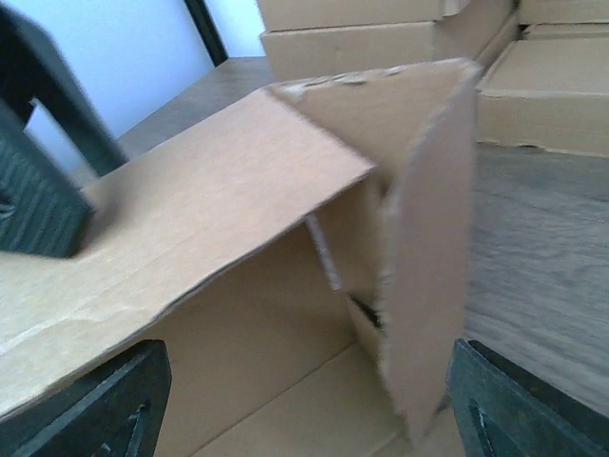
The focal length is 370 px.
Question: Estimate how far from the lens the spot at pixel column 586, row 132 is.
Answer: roughly 288mm

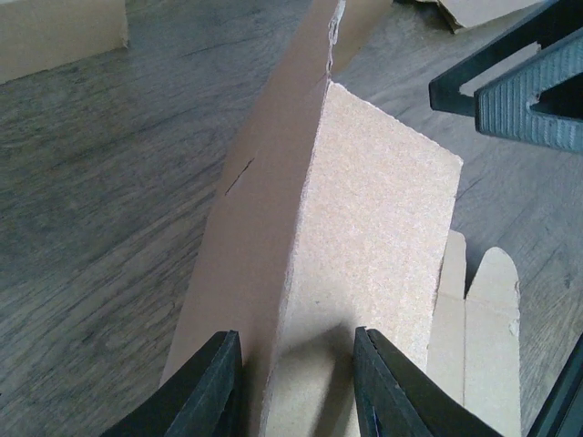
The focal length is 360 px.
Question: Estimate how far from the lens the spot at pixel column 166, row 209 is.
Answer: roughly 255mm

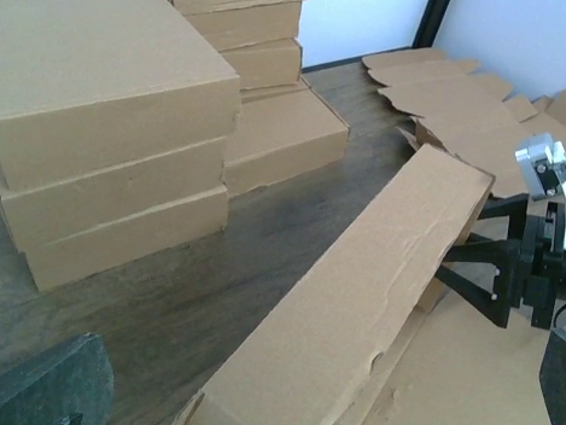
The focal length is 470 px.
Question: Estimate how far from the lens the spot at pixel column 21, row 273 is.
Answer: roughly 450mm

